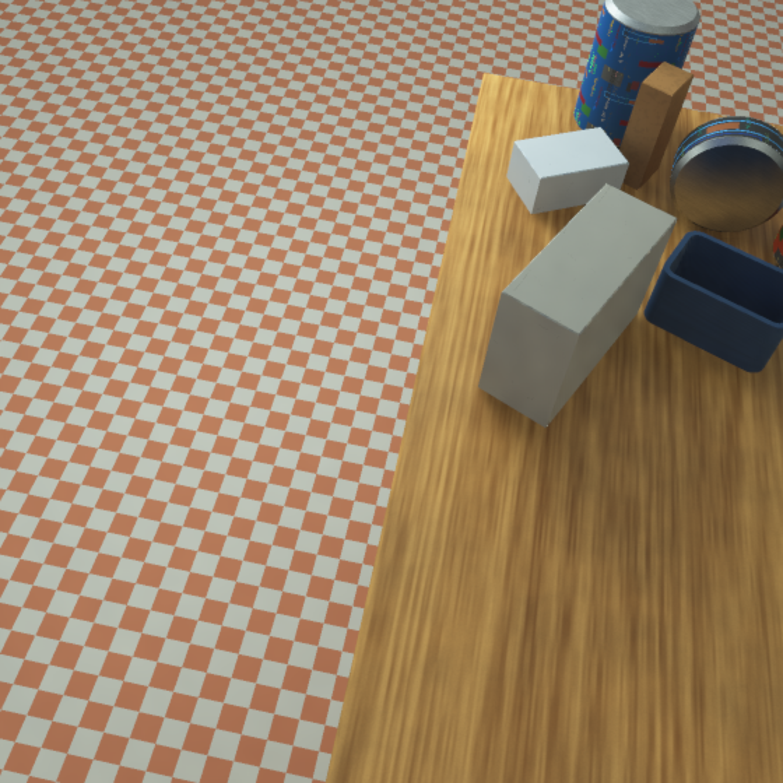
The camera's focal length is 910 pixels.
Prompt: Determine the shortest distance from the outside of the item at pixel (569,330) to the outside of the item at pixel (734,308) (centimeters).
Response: 0.5

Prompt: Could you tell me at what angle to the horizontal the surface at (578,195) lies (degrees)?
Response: 90

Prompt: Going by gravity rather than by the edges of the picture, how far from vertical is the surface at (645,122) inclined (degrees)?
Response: 0

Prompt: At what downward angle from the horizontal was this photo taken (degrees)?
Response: 52

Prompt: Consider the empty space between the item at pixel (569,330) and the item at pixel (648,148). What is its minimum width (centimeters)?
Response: 12.4

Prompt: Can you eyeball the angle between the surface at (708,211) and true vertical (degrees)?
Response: 0

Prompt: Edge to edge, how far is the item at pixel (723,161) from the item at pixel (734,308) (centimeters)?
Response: 5.9

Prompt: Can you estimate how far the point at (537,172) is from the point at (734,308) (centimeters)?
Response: 18.0

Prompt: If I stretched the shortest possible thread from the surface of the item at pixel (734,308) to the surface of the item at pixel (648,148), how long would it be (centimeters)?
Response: 9.7

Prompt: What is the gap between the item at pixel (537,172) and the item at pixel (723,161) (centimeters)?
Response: 3.2

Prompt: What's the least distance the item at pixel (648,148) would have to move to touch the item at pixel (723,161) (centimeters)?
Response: 1.5

